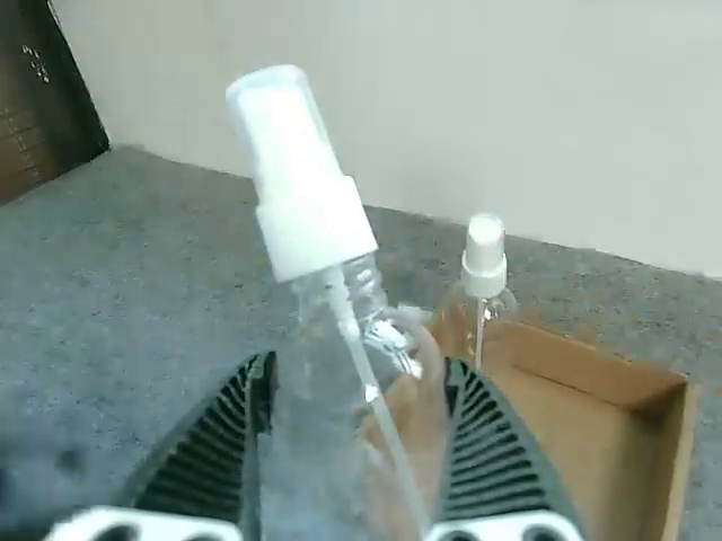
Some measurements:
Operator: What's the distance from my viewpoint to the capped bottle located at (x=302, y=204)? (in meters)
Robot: Around 0.110 meters.
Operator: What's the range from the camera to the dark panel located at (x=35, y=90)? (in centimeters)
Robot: It's about 60.8 centimeters away.
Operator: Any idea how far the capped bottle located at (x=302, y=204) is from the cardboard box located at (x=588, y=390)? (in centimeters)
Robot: I get 27.7 centimeters.
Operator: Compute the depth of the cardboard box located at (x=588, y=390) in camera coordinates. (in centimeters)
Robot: Looks like 32.4 centimeters.
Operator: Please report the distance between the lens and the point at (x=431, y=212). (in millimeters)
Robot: Looks like 496 millimeters.
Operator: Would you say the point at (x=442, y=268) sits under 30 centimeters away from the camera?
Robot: No
